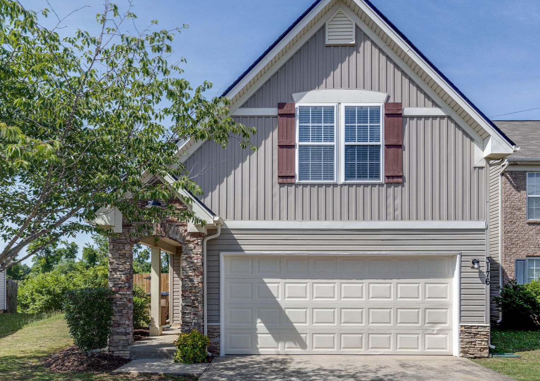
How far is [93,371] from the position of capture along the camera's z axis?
331 inches

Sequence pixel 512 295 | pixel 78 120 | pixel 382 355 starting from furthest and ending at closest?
pixel 512 295 > pixel 382 355 > pixel 78 120

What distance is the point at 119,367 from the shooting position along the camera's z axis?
8.80 meters

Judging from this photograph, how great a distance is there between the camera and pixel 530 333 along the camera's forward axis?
42.3 ft

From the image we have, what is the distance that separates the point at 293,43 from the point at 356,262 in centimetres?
524

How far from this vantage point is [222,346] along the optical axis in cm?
1001

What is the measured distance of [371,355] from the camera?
33.4 feet

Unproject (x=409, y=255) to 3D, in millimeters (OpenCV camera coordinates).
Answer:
(3143, 1471, 10246)

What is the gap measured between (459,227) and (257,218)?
4.53 m

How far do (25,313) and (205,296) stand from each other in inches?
559

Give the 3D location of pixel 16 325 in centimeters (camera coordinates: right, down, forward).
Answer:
(-858, 459, 1523)

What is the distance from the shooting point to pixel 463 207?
10249mm

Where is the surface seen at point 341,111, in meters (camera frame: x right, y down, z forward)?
(1.64, -1.81, 10.46)

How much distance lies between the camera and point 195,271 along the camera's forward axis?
975 cm

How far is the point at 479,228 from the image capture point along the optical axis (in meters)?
10.2

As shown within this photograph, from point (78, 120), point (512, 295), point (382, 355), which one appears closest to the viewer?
point (78, 120)

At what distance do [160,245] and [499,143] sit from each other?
874 cm

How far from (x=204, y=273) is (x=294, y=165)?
315cm

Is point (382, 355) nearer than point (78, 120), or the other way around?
point (78, 120)

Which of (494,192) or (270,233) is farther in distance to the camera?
(494,192)

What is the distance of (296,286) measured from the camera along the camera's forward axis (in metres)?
10.3

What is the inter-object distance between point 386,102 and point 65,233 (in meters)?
7.30
